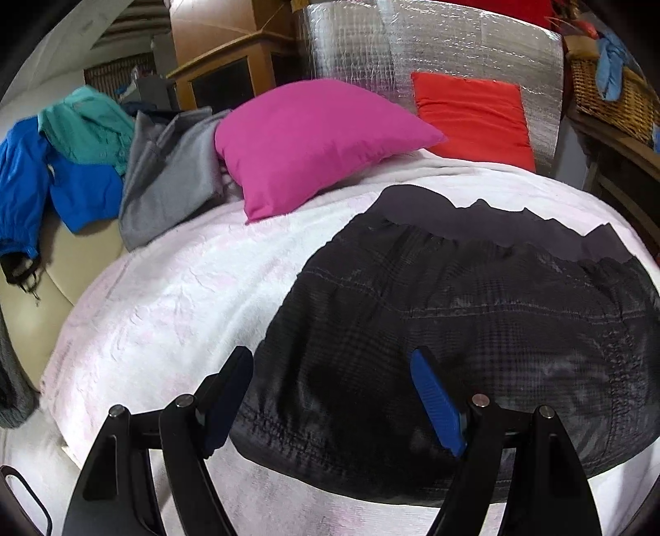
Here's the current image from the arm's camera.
<question>Give me the depth of the white blanket seen at (177, 305).</question>
<answer>0.273 meters</answer>
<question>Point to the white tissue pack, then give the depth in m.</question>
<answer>not in view</answer>
<question>i need the depth for point (469, 363)</question>
<answer>0.122 meters</answer>
<question>Tell me the distance from the camera to the large dark plaid garment seen at (474, 330).</question>
<answer>0.136 meters</answer>
<question>The pink pillow seen at (313, 144) is less than 0.15 meters from camera, true?</question>
<answer>no</answer>
<question>What's the depth of point (214, 233) in this frame?</question>
<answer>0.386 meters</answer>
<question>Where in the image do you see the red cushion, and how far from the camera (in m)?</question>
<answer>(474, 115), 0.551 meters</answer>
